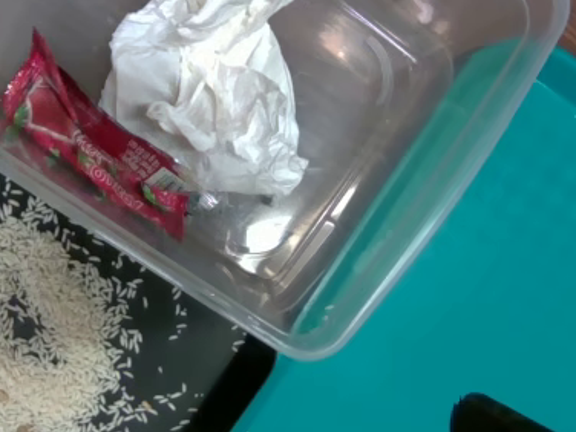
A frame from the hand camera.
Compared with the jaws, the red sauce packet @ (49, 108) is off to the left.
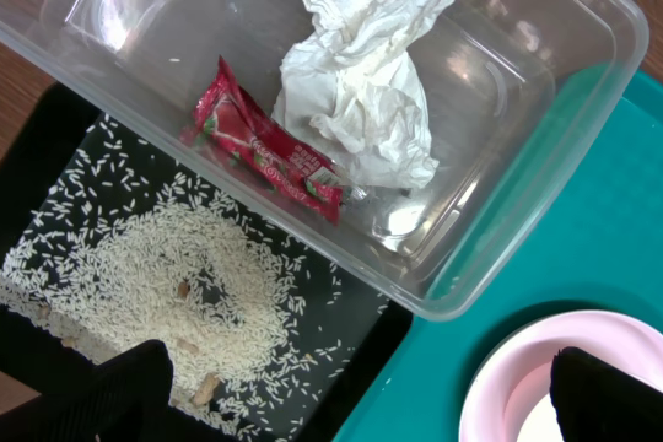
Compared with the jaws, the black tray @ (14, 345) is off to the left.
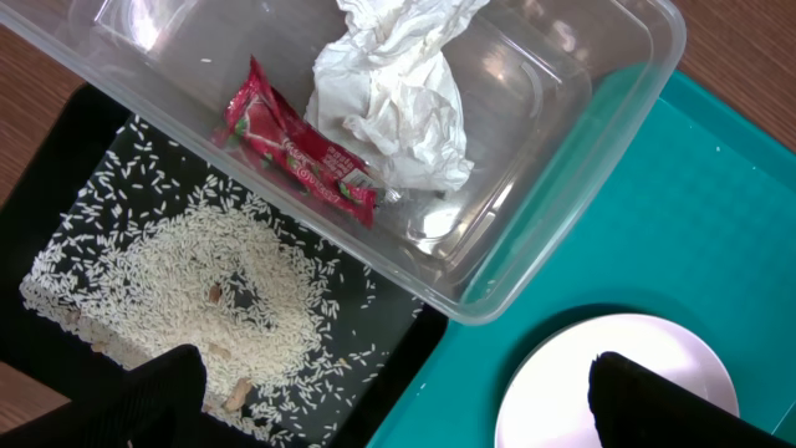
Compared with the jaws, the red sauce packet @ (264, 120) is off to the left.
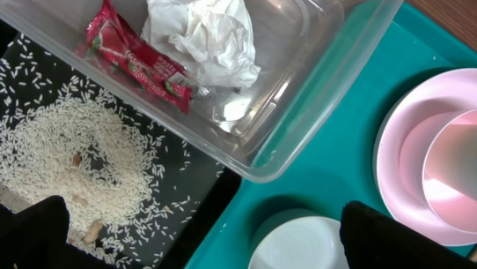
Compared with the jaws, the red sauce packet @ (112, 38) is off to the left.
